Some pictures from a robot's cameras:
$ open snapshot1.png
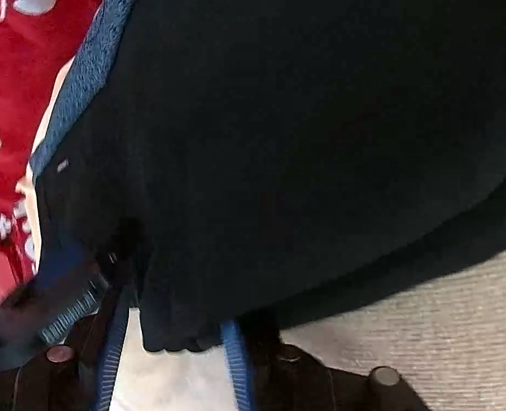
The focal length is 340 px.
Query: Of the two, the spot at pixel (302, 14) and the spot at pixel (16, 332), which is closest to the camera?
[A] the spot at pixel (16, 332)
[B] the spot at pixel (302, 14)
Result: [B] the spot at pixel (302, 14)
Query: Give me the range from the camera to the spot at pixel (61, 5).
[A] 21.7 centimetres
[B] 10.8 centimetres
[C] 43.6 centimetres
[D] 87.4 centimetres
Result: [A] 21.7 centimetres
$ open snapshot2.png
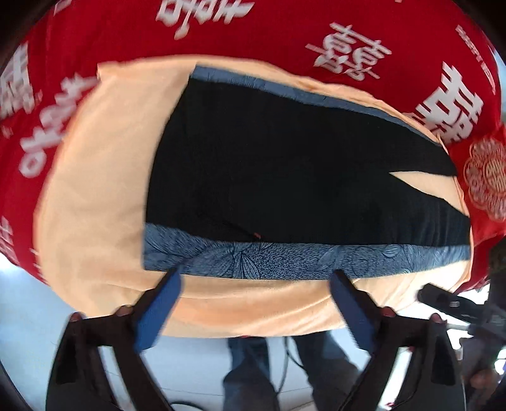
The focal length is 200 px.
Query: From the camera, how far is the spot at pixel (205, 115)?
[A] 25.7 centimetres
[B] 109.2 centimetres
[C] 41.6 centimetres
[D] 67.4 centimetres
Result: [A] 25.7 centimetres
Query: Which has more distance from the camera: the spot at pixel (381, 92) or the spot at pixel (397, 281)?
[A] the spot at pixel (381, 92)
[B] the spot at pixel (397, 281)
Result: [A] the spot at pixel (381, 92)
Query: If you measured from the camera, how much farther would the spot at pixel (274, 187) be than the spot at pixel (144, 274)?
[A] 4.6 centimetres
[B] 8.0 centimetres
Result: [A] 4.6 centimetres
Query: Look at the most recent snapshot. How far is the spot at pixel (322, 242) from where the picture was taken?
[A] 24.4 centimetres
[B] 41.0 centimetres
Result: [A] 24.4 centimetres
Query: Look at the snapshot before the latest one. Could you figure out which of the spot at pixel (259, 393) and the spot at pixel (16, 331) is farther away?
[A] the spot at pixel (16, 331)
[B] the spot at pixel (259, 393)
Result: [A] the spot at pixel (16, 331)
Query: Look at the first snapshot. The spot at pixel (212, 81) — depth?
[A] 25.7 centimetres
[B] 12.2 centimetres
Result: [B] 12.2 centimetres
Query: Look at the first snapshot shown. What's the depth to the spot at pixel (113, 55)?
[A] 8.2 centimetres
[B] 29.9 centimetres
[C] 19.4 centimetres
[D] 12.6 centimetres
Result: [C] 19.4 centimetres
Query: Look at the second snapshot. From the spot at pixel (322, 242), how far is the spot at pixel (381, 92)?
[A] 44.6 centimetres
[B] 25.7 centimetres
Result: [A] 44.6 centimetres
